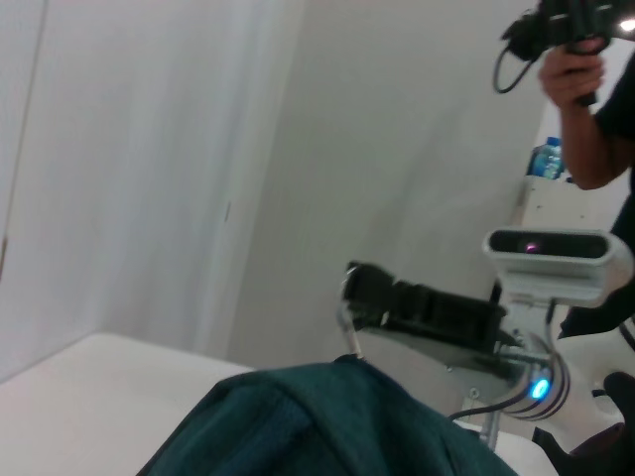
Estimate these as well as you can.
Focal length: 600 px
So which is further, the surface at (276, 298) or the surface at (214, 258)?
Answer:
the surface at (276, 298)
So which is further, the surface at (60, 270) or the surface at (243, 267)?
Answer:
the surface at (243, 267)
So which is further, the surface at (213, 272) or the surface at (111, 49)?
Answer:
the surface at (213, 272)
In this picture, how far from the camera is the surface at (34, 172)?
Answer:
~0.54 m
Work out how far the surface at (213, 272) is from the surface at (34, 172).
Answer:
~0.81 m
